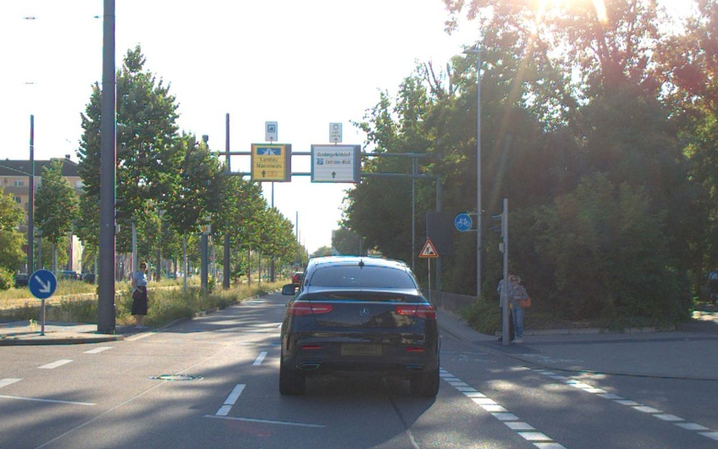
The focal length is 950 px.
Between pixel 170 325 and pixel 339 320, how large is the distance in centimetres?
1676

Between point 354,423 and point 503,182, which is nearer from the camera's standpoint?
point 354,423

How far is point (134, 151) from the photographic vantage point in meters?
28.4

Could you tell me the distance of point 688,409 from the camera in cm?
1110

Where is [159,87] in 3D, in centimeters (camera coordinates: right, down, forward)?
(-606, -397, 2912)

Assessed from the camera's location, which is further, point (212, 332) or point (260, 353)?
point (212, 332)

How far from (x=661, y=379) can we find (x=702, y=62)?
121 feet

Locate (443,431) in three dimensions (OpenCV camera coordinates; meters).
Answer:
(0.82, 1.91, 9.20)

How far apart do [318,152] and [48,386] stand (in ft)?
108

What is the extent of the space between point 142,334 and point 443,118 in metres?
22.3

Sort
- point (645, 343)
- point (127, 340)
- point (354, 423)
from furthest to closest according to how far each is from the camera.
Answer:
point (645, 343) → point (127, 340) → point (354, 423)

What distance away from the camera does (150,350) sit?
60.5 feet

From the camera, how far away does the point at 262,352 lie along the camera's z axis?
60.9 ft

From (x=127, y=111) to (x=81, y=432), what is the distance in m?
20.7

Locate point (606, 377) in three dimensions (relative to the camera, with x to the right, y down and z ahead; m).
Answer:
(3.90, 2.30, 14.99)

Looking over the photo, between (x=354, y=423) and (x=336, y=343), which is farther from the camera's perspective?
(x=336, y=343)

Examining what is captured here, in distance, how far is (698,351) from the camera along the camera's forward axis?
65.3 feet

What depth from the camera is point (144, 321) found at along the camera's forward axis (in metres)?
25.7

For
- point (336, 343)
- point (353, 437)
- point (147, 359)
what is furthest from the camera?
point (147, 359)

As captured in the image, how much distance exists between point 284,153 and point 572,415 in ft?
114

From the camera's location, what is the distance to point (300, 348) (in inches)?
421

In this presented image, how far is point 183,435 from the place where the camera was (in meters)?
8.72

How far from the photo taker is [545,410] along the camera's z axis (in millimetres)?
10846
